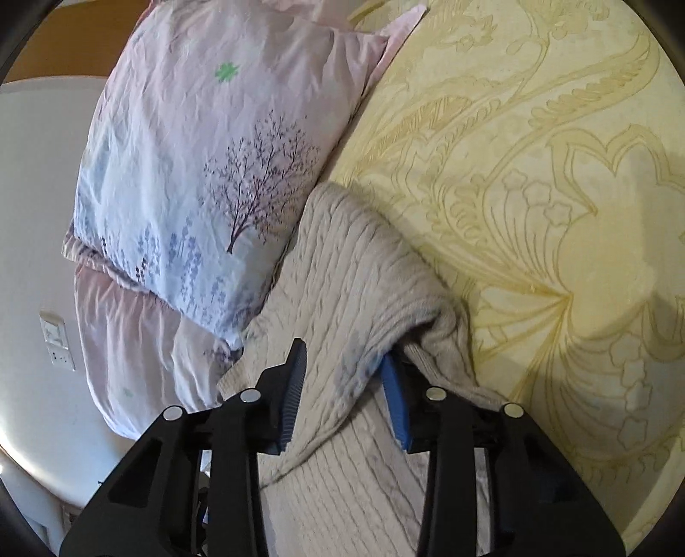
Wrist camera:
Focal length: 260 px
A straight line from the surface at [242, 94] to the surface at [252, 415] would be 0.24 metres long.
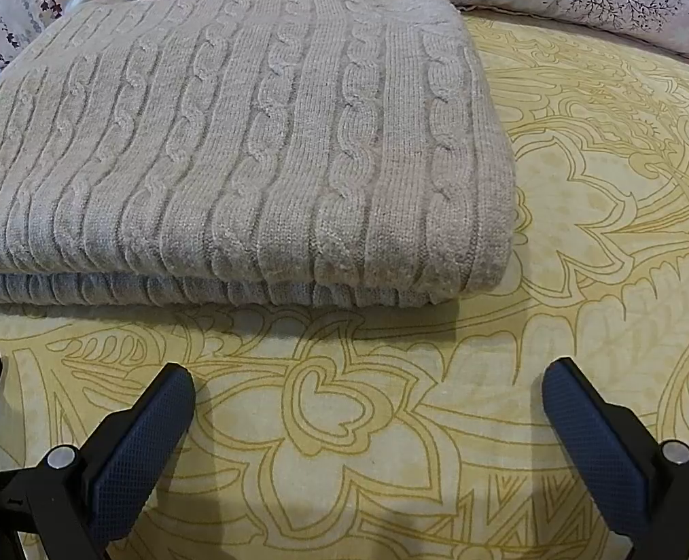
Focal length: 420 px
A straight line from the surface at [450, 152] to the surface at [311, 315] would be 0.06 metres long.
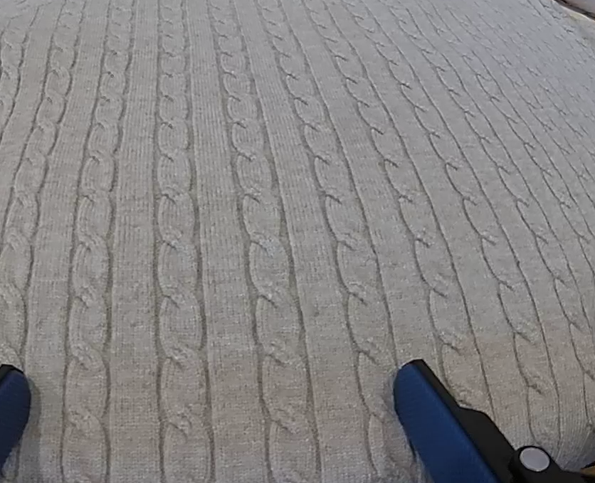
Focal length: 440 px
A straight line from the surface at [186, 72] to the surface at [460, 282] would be 0.14 metres long.
